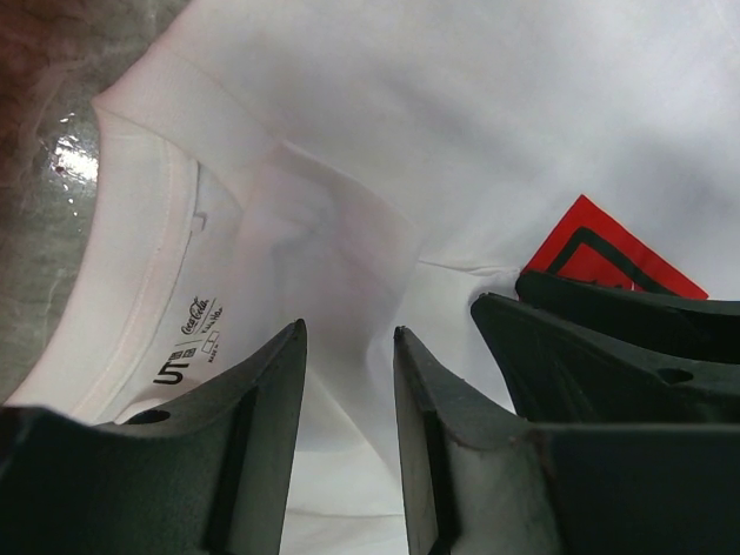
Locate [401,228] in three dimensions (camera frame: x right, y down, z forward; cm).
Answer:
(1.2, -1.9, 18.2)

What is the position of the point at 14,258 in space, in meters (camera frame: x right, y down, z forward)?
(-0.114, -0.006, 0.146)

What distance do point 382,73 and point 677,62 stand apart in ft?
0.421

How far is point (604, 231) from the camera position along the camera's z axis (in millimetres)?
218

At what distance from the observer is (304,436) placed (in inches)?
8.25

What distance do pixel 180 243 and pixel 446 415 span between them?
0.119 m

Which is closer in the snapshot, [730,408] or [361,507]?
[730,408]

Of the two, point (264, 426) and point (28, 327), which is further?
point (28, 327)

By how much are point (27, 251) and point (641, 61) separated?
236 millimetres

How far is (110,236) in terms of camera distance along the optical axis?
0.492 ft

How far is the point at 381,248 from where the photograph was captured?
0.181 meters

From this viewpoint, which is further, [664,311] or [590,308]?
[590,308]

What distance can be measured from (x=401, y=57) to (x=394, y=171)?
3.9cm

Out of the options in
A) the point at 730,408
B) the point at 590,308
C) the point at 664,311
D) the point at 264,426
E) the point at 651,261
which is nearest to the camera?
the point at 264,426

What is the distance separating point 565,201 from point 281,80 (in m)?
0.131

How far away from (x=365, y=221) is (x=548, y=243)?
0.299ft

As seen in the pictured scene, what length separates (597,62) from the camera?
0.177 meters

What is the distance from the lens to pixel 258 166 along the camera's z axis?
0.156 m

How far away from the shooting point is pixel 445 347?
219mm

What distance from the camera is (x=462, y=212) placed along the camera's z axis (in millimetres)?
189

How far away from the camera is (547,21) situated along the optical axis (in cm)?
16.4

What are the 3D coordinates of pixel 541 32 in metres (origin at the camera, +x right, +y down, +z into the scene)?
(0.062, -0.088, 0.165)

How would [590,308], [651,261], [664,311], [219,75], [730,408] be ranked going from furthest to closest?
1. [651,261]
2. [590,308]
3. [664,311]
4. [219,75]
5. [730,408]
